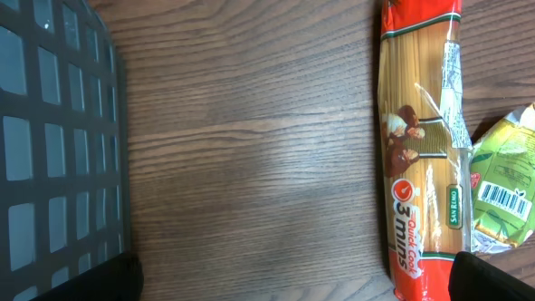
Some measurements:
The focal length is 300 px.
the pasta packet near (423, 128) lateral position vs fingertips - 10 cm right
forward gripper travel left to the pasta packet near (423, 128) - 14 cm
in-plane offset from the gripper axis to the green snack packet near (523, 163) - 19 cm right, 3 cm down
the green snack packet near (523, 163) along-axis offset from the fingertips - 14 cm
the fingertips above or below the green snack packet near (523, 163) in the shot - below
